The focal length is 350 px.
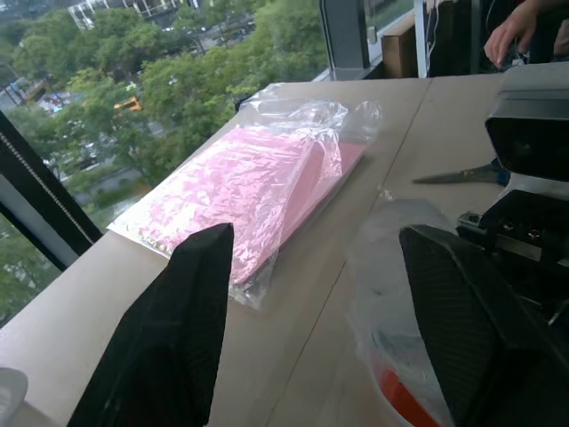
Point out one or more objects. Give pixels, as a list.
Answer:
- clear bag (248, 191)

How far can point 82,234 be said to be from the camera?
0.616 meters

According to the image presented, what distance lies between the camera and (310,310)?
13.29 inches

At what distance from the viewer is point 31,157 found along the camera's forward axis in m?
0.533

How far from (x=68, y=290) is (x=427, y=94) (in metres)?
0.587

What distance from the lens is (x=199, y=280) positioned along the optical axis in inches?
2.79

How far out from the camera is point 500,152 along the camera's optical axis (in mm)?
152

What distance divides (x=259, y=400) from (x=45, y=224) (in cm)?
50.2

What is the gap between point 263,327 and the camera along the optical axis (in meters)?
0.336

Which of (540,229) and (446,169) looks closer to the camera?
(540,229)

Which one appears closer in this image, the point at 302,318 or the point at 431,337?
the point at 431,337

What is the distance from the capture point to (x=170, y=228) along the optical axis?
1.483 feet

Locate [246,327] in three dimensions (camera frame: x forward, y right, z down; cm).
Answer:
(34.0, -4.0, 11.0)

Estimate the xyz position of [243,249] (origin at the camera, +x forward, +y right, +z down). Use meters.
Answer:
(0.392, -0.049, 0.040)

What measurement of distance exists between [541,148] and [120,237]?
48.3 centimetres

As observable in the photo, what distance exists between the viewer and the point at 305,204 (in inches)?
16.36

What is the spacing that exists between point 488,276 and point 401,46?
1160mm
